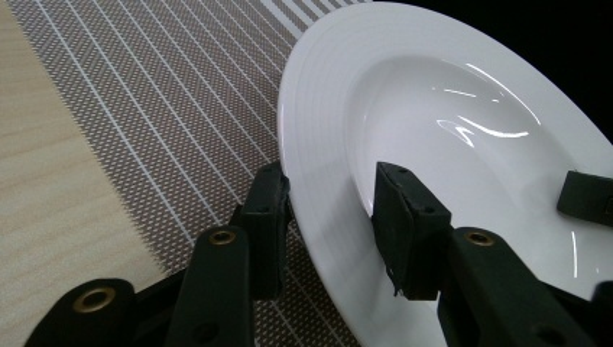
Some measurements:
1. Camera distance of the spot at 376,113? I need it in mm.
167 mm.
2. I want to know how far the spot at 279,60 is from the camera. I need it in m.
0.208 m.
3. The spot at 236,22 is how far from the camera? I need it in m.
0.214 m.
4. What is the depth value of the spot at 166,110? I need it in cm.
15.0 cm.
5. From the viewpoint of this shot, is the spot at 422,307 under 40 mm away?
No.
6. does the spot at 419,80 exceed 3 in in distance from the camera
Yes.
